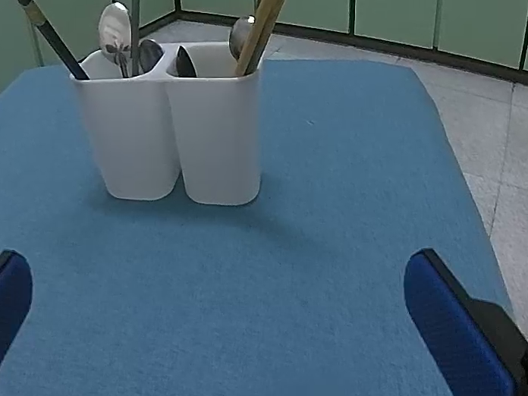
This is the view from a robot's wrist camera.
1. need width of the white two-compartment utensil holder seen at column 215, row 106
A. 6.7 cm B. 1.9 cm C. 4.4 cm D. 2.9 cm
A
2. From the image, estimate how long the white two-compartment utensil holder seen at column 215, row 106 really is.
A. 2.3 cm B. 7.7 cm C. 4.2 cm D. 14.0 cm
D
